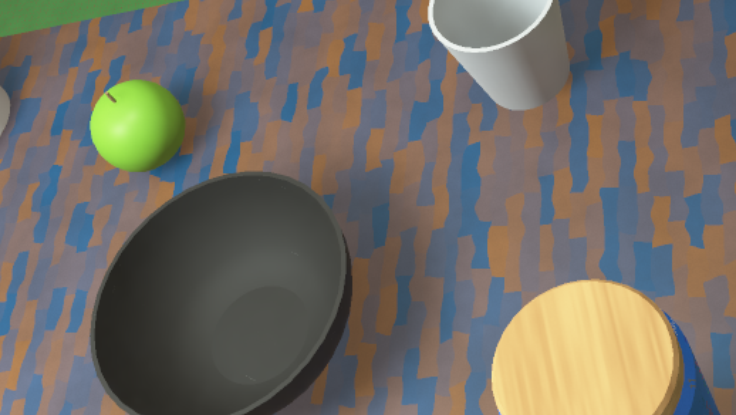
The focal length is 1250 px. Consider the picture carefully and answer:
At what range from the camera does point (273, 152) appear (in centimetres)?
85.4

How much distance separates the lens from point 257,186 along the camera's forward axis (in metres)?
0.775

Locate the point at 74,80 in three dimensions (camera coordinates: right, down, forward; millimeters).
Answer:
(-225, -98, 973)

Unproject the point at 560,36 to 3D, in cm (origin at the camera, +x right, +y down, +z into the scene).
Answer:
(11.7, -10.4, 75.3)

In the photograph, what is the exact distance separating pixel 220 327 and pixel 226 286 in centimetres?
2.8

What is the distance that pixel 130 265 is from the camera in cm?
78.3

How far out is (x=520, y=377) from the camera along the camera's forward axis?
20.64 inches

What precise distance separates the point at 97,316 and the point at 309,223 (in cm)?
13.7

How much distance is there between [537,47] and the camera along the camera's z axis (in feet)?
2.407

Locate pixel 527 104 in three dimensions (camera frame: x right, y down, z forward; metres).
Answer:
(0.100, -0.065, 0.782)

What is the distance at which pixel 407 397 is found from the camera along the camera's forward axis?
71.7cm

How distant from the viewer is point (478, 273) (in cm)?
74.1

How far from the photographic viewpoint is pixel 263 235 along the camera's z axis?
79.4 cm

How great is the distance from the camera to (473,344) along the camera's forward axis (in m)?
0.717
